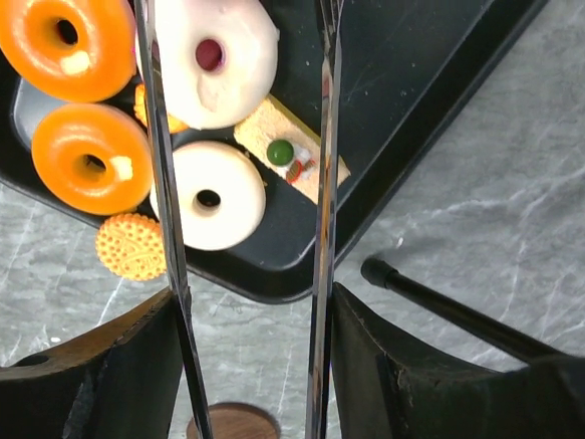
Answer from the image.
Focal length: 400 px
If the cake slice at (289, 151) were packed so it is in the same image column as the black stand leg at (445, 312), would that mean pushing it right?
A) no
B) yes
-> B) yes
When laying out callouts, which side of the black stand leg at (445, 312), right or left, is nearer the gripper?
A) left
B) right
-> A) left
